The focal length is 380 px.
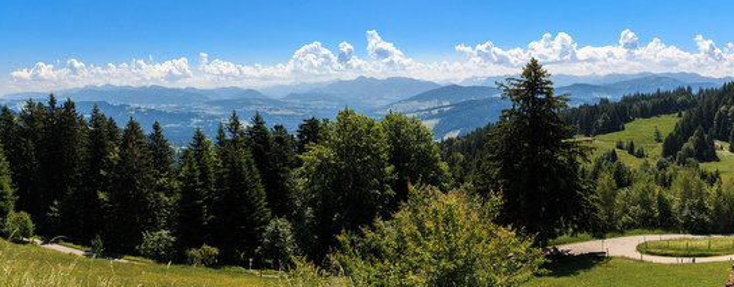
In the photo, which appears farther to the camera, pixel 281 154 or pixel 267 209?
pixel 281 154

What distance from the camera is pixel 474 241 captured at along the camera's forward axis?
9852 millimetres

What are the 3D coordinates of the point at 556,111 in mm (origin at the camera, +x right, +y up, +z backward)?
(13096, 2243, -26737)

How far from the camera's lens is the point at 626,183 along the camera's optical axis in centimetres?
7685

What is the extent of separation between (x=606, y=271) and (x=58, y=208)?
51.1m

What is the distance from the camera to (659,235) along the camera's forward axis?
170 ft

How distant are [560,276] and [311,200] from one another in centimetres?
1927

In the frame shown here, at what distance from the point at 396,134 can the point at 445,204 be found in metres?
26.0

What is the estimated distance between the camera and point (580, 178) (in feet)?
88.8

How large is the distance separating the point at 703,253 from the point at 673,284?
28.5 meters

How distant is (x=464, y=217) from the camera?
10672 millimetres

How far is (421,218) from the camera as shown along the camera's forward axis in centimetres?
1110

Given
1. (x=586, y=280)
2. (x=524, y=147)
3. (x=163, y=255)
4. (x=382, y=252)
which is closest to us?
(x=382, y=252)

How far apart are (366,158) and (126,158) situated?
2439cm

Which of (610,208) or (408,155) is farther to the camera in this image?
(610,208)

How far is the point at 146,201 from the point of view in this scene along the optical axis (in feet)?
126

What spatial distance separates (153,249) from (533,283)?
97.4 ft

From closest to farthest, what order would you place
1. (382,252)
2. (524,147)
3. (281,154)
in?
(382,252)
(524,147)
(281,154)

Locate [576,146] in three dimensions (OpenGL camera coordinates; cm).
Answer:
(1421, -18, -2629)

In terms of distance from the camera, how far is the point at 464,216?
10.7 metres

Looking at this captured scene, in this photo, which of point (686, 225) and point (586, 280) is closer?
point (586, 280)

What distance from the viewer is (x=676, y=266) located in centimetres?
2546

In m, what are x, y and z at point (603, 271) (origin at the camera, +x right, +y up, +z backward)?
(14.65, -7.94, -24.18)
